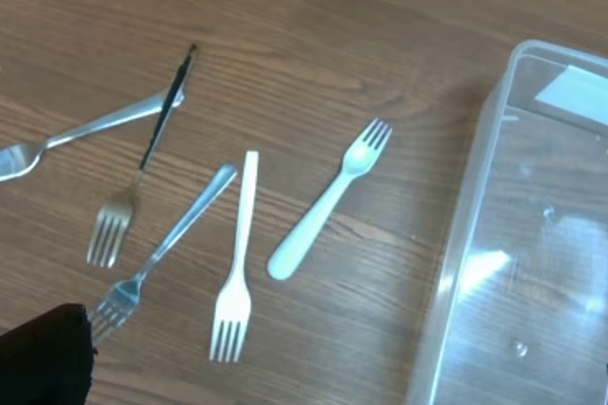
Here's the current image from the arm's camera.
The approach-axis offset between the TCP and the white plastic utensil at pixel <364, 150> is 34.8 centimeters.
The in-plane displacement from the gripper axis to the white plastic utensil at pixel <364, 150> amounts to 0.9 centimeters right and 14.0 centimeters down.
